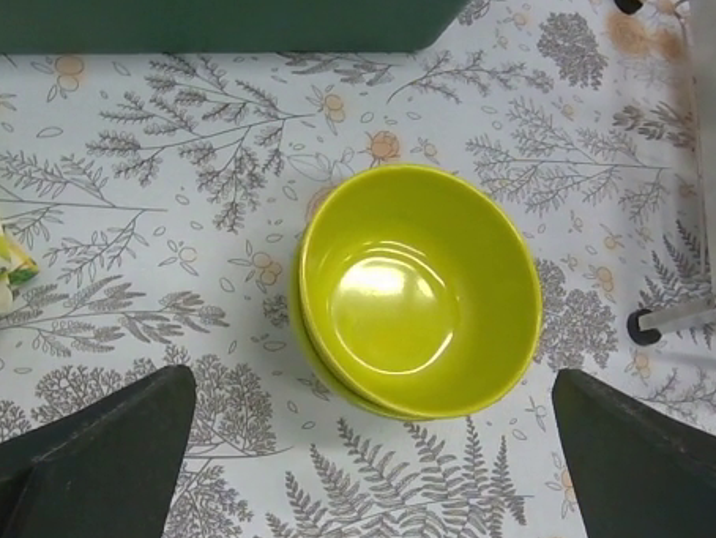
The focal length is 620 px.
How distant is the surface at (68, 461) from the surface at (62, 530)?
10 mm

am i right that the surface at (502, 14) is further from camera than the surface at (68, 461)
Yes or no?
yes

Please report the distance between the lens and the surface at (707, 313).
339 mm

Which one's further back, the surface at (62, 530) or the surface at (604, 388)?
the surface at (604, 388)

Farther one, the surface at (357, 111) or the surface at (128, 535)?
the surface at (357, 111)

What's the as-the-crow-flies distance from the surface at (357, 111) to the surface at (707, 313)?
231 mm

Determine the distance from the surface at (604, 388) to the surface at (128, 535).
96 mm

